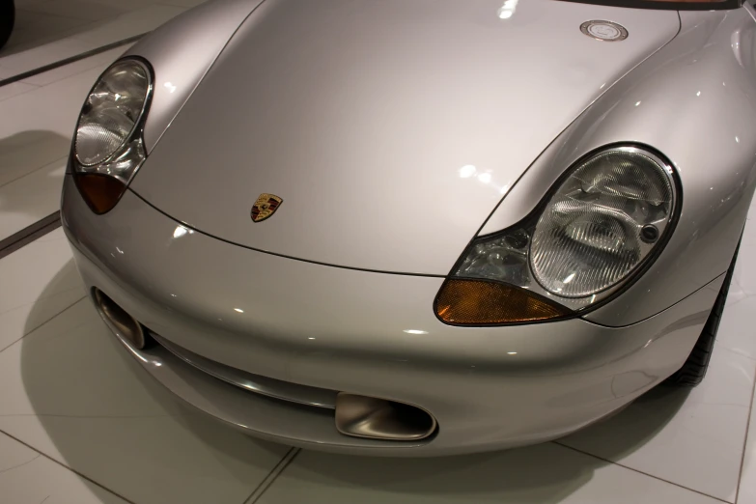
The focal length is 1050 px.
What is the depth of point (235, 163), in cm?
222.9
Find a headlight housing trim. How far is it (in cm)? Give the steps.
Location: (534, 221)
Edges: (439, 320), (679, 181)
Apparent span = sqrt((679 - 439)^2 + (320 - 181)^2) = 277 px
Actual span ≈ 52.0 cm
Distance from the camera = focal length * actual span / apparent span = 1050 * 52.0 / 277 = 197.1 cm
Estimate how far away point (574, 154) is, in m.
2.08
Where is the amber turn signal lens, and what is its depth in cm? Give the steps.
Location: (492, 304)
Edges: (435, 299), (572, 312)
Apparent span = sqrt((572 - 435)^2 + (312 - 299)^2) = 138 px
Actual span ≈ 25.4 cm
Distance from the camera = focal length * actual span / apparent span = 1050 * 25.4 / 138 = 193.3 cm
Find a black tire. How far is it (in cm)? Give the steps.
Location: (704, 340)
Edges: (685, 386), (740, 244)
Apparent span = sqrt((740 - 685)^2 + (386 - 244)^2) = 152 px
Actual span ≈ 34.3 cm
Distance from the camera = focal length * actual span / apparent span = 1050 * 34.3 / 152 = 236.9 cm
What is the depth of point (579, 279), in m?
1.95
